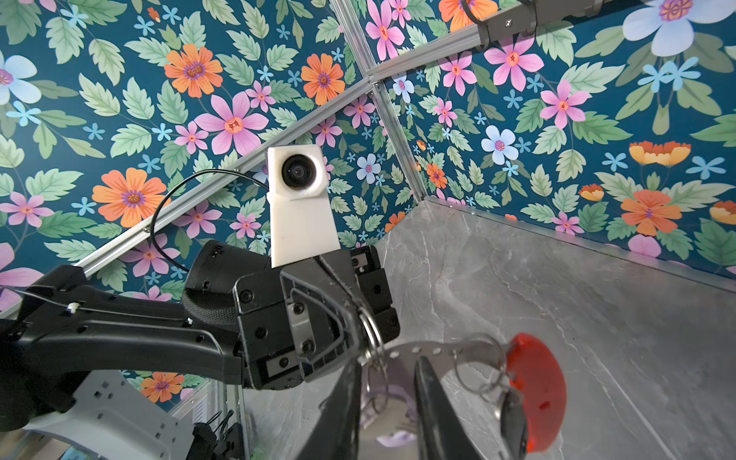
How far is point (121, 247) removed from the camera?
538 mm

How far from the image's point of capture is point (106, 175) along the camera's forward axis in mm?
521

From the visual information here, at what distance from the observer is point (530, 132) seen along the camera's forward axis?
49.5 centimetres

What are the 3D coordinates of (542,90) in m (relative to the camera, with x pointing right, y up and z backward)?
(0.263, 0.208, -0.436)

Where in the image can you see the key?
(392, 438)

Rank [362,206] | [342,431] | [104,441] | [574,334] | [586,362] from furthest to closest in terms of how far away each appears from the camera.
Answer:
[362,206], [574,334], [586,362], [104,441], [342,431]

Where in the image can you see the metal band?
(433, 352)

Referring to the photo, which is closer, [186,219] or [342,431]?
[342,431]

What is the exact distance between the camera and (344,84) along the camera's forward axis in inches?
28.62

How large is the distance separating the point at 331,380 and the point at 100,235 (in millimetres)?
558

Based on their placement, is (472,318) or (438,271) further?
(438,271)

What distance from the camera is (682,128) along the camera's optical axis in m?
0.332

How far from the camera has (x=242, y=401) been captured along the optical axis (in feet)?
1.947

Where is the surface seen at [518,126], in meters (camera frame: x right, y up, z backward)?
(0.259, 0.176, -0.509)

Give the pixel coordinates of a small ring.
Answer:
(370,333)

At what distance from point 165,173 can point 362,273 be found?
2.017 feet

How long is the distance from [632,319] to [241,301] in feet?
1.689

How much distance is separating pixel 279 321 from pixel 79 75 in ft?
2.171

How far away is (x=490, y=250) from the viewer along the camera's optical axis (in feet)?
1.962

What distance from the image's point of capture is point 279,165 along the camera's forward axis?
0.521ft
